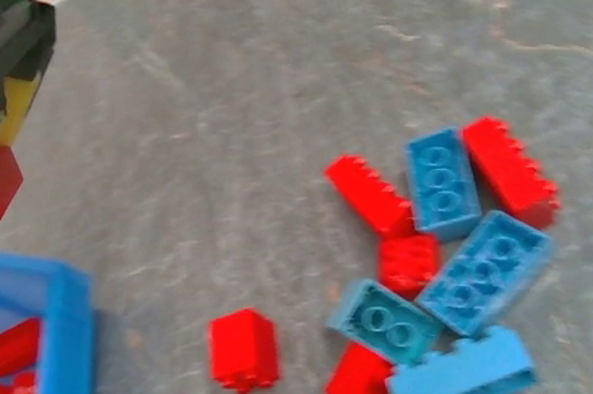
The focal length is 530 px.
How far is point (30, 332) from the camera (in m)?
0.449
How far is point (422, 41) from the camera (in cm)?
38.9
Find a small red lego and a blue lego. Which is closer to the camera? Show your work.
Small red lego: at (369, 194), depth ≈ 32.2 cm
Blue lego: at (504, 255), depth ≈ 27.6 cm
Depths: 27.6 < 32.2
Closer to the camera: blue lego
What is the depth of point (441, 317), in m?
0.271
